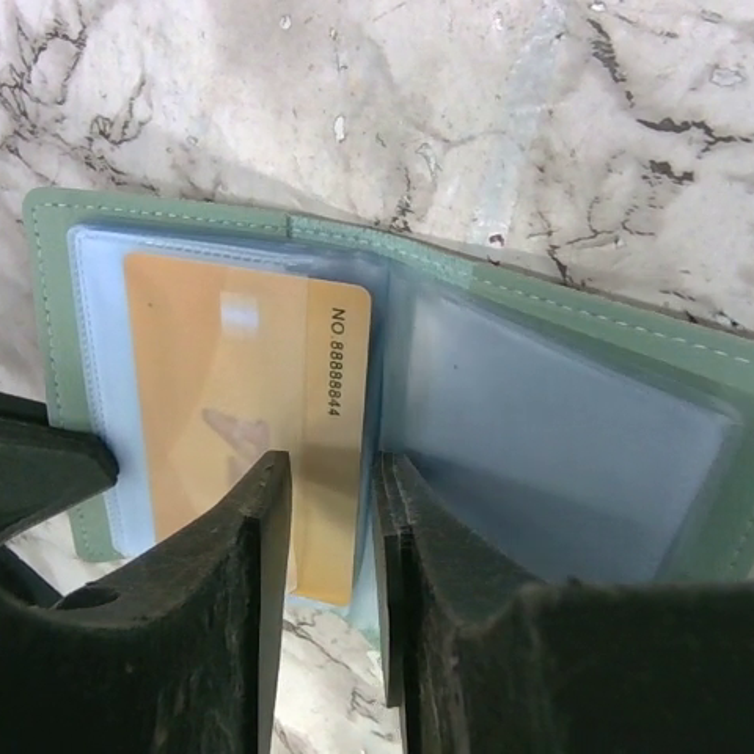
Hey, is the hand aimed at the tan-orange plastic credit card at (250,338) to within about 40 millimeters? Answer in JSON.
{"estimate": true}
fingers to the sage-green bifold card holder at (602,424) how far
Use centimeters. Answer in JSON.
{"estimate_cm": 5.8}
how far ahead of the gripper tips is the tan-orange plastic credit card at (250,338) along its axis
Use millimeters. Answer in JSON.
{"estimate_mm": 18}
